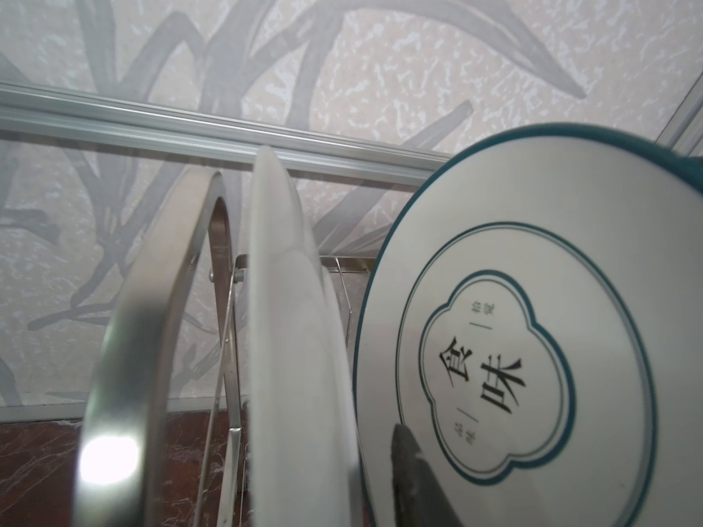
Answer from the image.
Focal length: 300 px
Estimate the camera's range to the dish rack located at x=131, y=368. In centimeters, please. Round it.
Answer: 7cm from the camera.
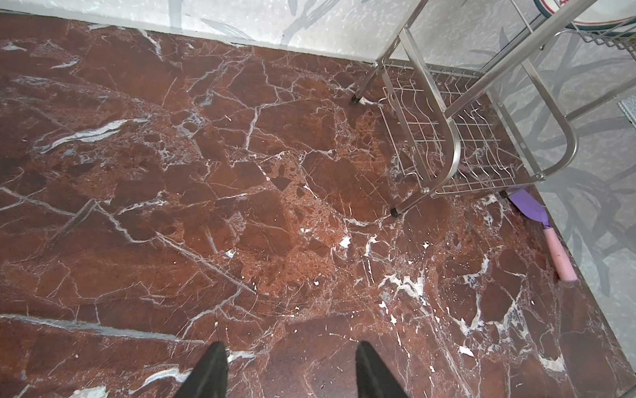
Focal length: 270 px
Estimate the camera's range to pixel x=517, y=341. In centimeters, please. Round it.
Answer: 48cm from the camera.
